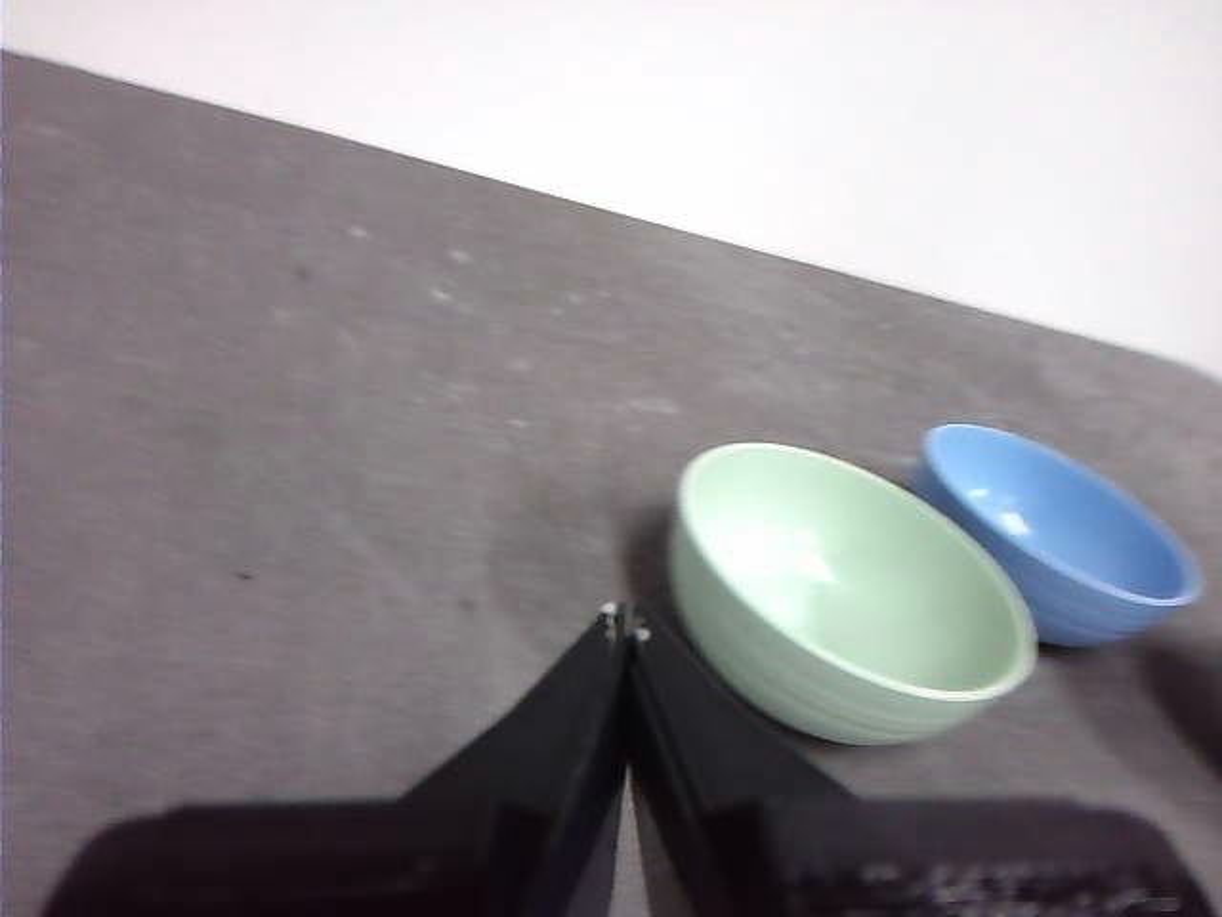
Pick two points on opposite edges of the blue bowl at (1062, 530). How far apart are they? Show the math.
True size ≈ 13.7 cm
Edges: (970, 425), (1143, 629)
Apparent size = √((1143 − 970)² + (629 − 425)²) = 267 px
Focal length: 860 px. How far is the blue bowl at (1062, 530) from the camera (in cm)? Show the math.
Distance from the camera = focal length × true size / apparent size = 860 × 13.7 / 267 = 44.1 cm
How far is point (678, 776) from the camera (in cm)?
8.3
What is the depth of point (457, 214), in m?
0.650
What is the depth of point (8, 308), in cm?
36.3
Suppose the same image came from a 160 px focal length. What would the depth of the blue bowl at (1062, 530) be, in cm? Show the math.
Distance from the camera = focal length × true size / apparent size = 160 × 13.7 / 267 = 8.2 cm
